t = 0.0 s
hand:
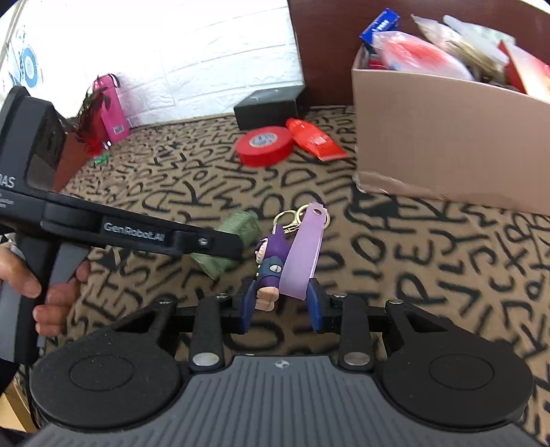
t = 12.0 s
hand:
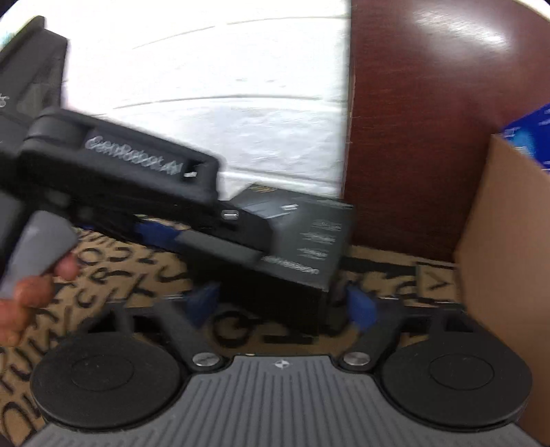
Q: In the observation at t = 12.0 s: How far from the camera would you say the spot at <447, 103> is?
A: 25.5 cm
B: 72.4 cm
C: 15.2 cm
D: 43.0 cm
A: C: 15.2 cm
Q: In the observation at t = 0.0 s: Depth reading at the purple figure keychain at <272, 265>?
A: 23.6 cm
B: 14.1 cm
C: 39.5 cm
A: B: 14.1 cm
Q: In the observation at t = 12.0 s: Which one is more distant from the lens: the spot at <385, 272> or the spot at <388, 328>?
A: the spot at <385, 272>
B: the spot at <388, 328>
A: A: the spot at <385, 272>
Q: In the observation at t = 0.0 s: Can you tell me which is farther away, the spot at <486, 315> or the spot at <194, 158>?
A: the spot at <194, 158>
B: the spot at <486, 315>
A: A: the spot at <194, 158>
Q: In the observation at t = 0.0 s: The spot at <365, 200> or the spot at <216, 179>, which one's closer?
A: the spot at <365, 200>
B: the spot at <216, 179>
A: A: the spot at <365, 200>
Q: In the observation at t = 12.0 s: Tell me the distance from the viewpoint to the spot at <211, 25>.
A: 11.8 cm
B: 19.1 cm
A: B: 19.1 cm
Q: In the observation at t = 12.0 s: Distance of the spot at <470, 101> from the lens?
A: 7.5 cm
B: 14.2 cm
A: B: 14.2 cm
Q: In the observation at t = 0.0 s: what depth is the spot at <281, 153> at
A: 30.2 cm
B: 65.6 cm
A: A: 30.2 cm
